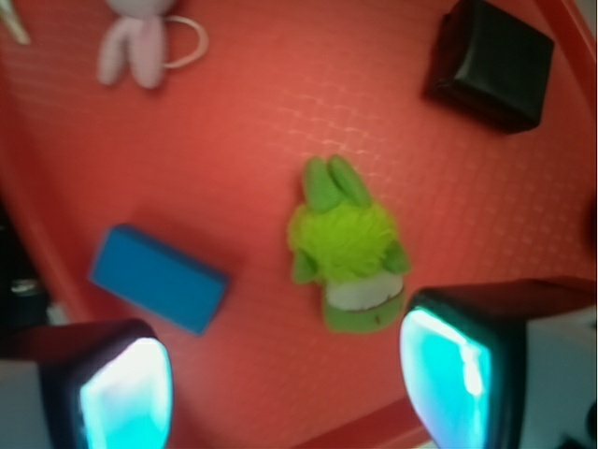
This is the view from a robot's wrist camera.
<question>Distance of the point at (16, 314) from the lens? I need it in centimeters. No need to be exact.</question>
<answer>approx. 15 centimeters</answer>
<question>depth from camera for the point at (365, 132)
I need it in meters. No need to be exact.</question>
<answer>approx. 0.15 meters</answer>
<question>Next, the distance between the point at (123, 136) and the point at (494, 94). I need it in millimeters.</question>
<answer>approx. 168 millimeters</answer>
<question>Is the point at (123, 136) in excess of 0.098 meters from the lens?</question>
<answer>yes</answer>
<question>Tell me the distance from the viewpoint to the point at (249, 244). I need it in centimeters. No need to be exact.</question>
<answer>approx. 15 centimeters</answer>
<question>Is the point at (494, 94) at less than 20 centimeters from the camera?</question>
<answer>yes</answer>
